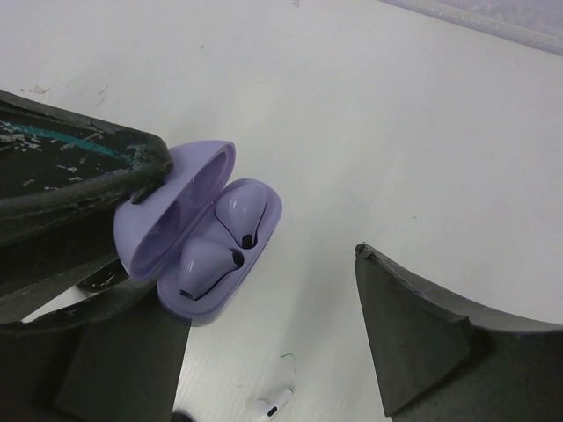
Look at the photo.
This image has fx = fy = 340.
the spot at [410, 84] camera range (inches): 13.7
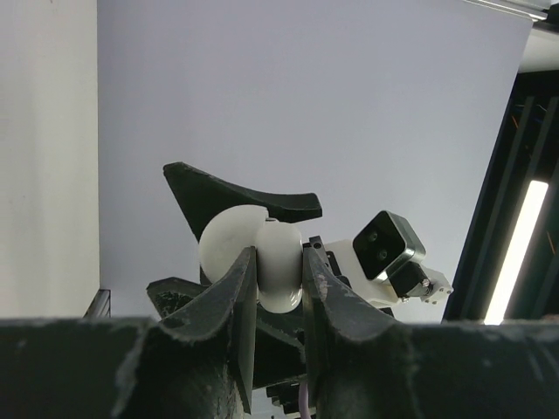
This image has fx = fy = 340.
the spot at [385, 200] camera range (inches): 32.8
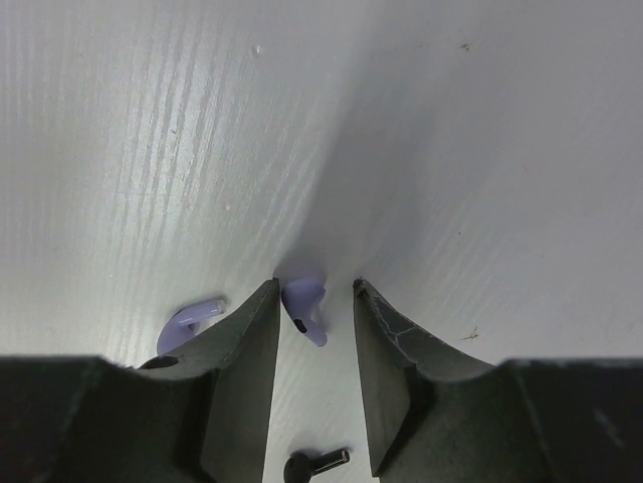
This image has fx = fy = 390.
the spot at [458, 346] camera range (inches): 6.3
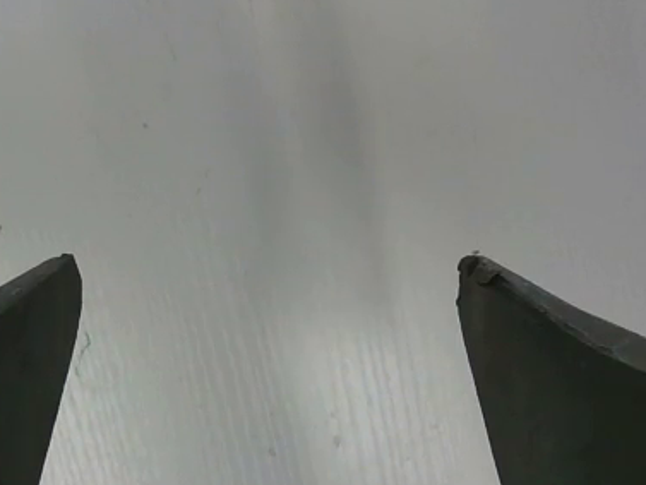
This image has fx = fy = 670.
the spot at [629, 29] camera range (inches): 10.5
